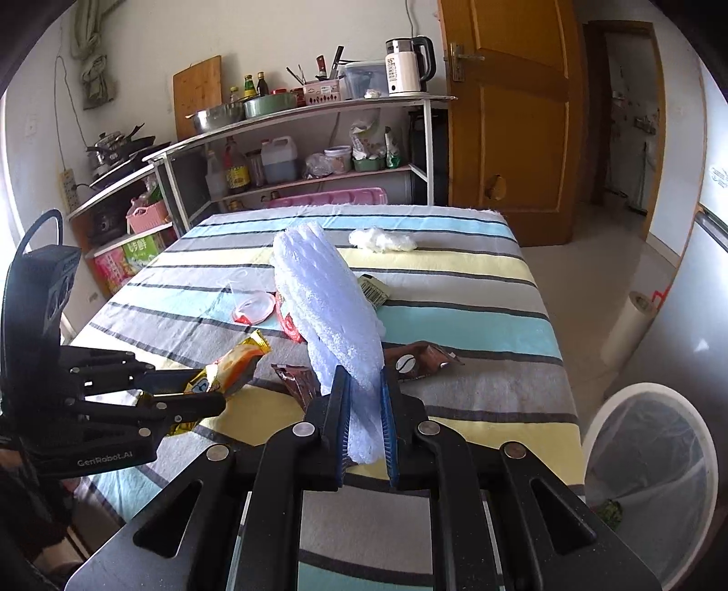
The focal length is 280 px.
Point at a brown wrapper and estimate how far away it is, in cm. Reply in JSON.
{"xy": [418, 360], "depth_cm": 17.8}
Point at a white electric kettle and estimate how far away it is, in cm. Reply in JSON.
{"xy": [410, 68], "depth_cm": 66.9}
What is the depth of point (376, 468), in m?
0.137
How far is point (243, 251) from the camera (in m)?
0.369
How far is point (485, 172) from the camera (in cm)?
103.7
